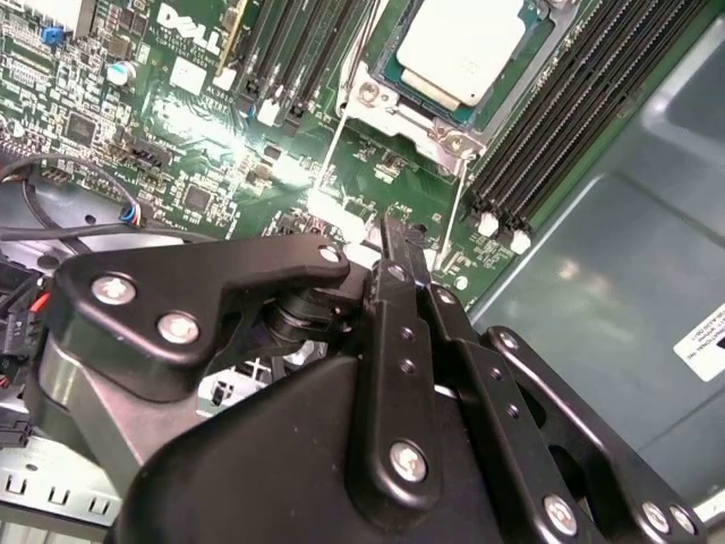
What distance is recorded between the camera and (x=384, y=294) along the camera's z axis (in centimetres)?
10.9

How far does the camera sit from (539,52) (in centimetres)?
19.1

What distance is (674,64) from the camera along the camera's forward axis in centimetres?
19.6

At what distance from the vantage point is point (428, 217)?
0.232 meters

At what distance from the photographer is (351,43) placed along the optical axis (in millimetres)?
187

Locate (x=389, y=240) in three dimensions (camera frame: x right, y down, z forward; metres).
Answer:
(0.009, -0.010, 0.149)

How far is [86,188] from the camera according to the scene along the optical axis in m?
0.219

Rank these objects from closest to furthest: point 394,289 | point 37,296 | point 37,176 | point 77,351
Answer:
1. point 77,351
2. point 394,289
3. point 37,296
4. point 37,176

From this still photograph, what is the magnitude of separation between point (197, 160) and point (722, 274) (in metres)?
0.214

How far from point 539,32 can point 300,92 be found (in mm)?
104

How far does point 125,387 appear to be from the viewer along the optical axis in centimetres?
6.7

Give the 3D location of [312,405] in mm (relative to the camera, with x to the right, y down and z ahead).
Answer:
(-8, 22, 73)

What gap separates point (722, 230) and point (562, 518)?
0.438 feet

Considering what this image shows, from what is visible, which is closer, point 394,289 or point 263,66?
point 394,289

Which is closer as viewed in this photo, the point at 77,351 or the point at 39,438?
the point at 77,351

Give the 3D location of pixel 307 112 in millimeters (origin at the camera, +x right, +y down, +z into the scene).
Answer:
(-24, -71, 203)

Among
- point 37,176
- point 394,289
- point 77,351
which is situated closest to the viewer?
point 77,351

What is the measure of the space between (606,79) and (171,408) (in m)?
0.216

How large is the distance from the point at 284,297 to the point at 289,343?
12 mm

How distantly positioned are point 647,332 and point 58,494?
0.268m

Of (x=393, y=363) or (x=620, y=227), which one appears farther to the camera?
(x=620, y=227)

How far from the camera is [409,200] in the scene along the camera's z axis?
0.744 ft

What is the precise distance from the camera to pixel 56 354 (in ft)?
0.223
